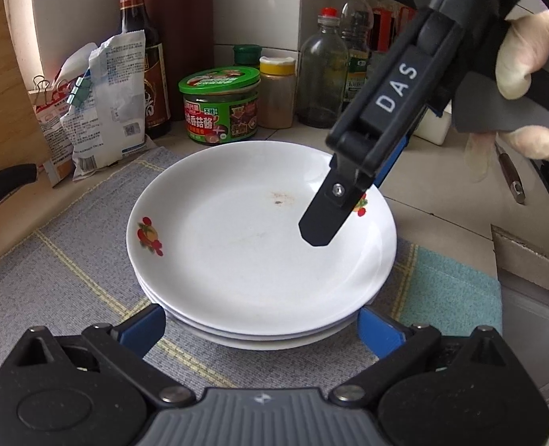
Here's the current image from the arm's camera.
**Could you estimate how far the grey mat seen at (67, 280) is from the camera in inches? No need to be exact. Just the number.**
8

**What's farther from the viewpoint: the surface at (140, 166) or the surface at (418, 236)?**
surface at (140, 166)

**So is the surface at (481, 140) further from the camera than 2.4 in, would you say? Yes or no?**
yes

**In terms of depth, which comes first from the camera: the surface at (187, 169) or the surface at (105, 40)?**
surface at (187, 169)

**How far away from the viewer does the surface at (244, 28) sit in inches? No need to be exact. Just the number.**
15

